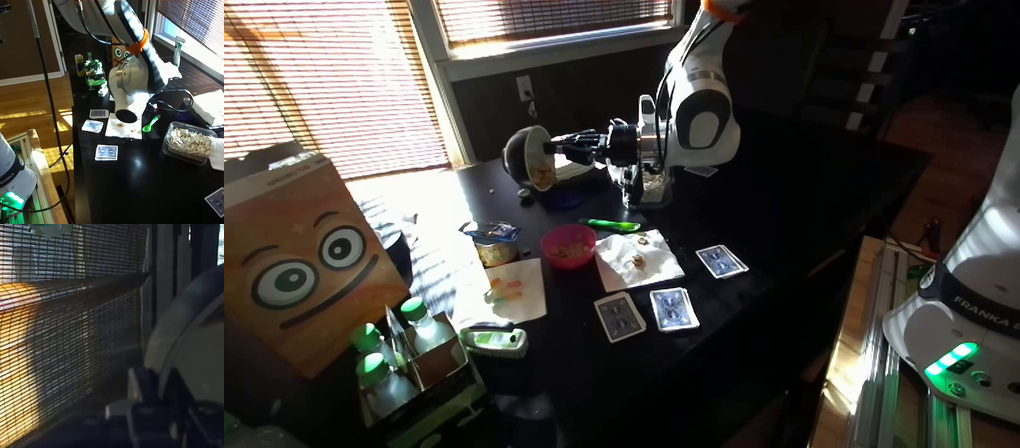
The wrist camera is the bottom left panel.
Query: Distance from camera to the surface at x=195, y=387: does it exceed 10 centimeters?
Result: Yes
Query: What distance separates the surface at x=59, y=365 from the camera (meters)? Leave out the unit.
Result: 1.758
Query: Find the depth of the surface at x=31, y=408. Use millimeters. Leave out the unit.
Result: 1650
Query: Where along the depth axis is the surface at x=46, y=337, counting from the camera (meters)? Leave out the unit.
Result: 1.677
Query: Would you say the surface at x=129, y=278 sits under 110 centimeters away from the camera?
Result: No
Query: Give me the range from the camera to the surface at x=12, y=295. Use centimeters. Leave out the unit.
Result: 150.1
